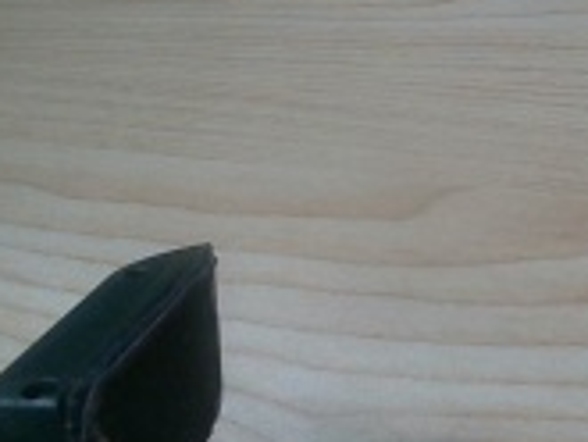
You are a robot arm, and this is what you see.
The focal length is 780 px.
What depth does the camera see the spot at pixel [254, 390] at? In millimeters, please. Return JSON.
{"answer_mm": 151}
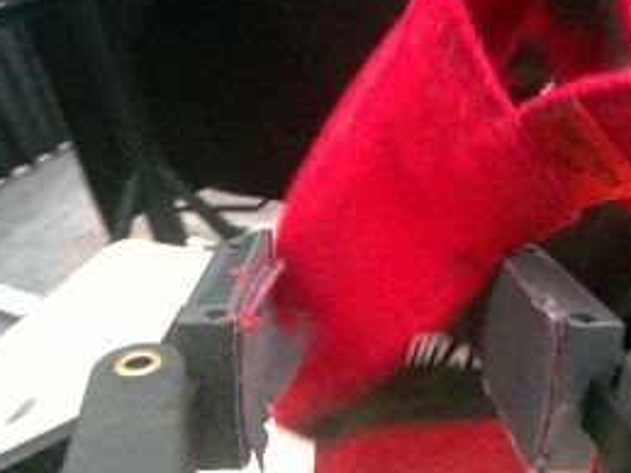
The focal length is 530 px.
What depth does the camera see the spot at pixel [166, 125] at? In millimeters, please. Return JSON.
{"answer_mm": 1614}
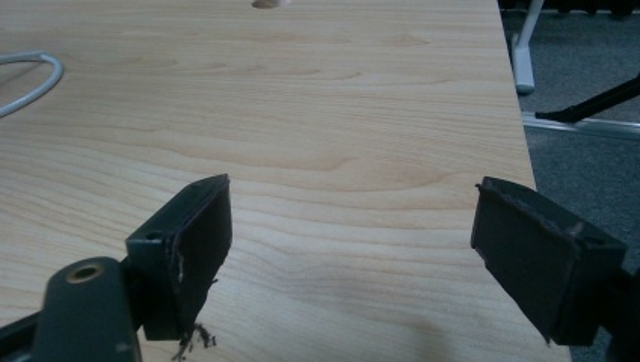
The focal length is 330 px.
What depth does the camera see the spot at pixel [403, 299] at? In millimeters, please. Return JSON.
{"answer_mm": 125}
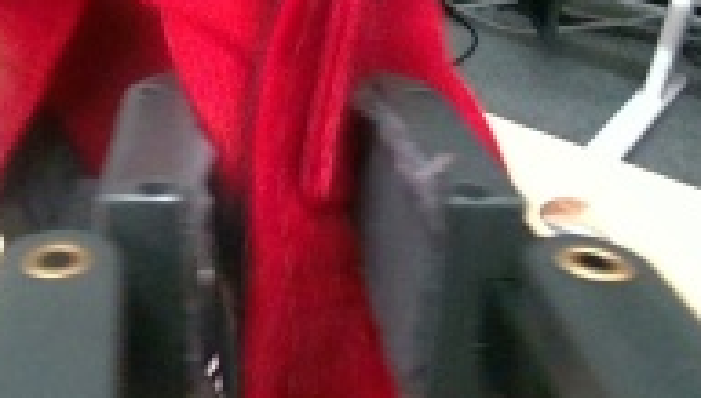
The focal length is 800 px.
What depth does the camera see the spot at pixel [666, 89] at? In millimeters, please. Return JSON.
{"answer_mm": 1884}
